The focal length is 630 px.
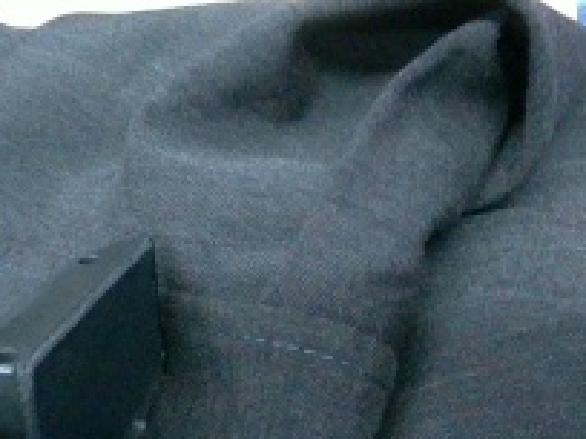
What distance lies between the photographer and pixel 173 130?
11.5 centimetres

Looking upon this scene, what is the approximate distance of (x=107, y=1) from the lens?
24.7 cm

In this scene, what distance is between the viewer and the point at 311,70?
12.9cm

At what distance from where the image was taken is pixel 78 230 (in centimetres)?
11.1

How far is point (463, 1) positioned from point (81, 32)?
0.09 metres

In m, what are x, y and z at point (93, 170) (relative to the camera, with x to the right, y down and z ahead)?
(-0.039, -0.009, 0.127)

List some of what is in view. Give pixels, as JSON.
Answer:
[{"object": "cloth", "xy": [412, 302]}]

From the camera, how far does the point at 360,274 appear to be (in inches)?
3.38

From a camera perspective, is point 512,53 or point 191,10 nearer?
point 512,53

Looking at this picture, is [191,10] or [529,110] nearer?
[529,110]

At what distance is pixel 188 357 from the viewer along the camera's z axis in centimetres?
8.8

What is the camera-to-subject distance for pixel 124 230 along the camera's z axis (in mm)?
104

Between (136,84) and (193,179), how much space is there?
0.167ft

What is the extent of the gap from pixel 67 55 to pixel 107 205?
59mm

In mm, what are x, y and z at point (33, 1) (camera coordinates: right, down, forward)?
(-99, -83, 250)

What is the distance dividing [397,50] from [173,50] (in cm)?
5.4

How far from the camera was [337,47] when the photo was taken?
0.417ft
